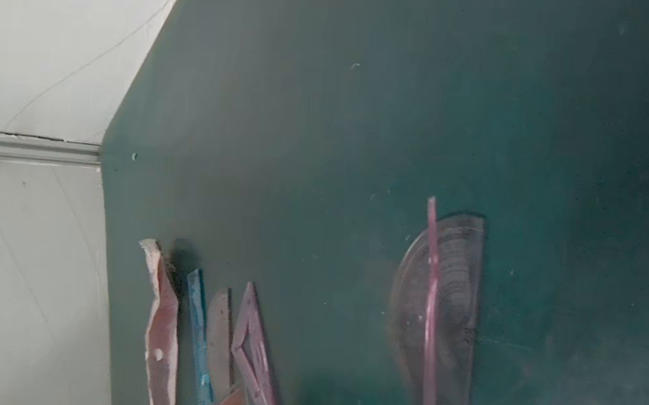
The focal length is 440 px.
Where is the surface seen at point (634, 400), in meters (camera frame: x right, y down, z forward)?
(0.107, 0.064, 0.132)

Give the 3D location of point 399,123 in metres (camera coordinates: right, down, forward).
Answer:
(0.043, -0.041, 0.243)

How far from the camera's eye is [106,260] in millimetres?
879

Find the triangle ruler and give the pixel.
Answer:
(431, 318)

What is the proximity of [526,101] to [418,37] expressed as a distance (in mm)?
79

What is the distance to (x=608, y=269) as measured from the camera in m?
0.143

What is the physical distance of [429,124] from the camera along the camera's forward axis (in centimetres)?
22.4

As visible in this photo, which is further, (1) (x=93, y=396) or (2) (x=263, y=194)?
(1) (x=93, y=396)

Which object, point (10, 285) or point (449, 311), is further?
point (10, 285)

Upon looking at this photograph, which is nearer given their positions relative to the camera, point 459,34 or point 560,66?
point 560,66

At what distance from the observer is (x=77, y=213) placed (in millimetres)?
877

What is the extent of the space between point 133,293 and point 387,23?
22.18 inches

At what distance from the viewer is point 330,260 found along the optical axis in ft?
0.949

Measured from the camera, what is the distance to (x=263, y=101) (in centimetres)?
38.0

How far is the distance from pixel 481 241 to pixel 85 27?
60.8 centimetres

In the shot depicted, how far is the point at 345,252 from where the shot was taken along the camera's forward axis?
0.275 metres

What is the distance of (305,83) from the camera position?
32.8 centimetres

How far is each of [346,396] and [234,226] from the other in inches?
7.57
